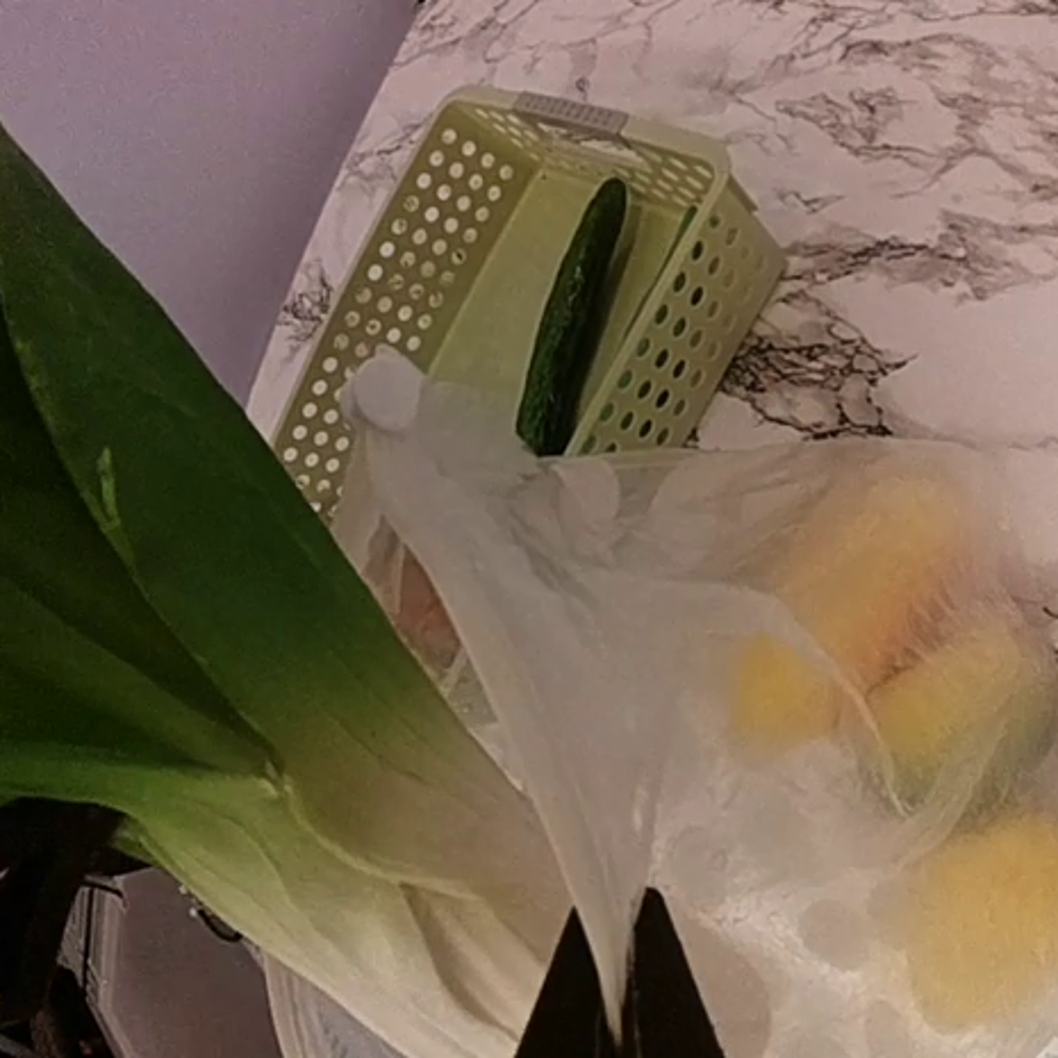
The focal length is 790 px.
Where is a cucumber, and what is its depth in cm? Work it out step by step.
Pixel: (569, 328)
Opposite edges: (545, 308), (598, 322)
Span in the image = sqrt((598 - 545)**2 + (322 - 308)**2) = 55 px
True span ~ 2.8 cm
Distance = focal length * true span / span in the image = 790 * 2.8 / 55 = 40.2 cm
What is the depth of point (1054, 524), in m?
0.268
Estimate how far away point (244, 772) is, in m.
0.087
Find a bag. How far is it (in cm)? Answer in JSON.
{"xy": [872, 881], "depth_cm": 22.5}
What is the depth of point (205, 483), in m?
0.091
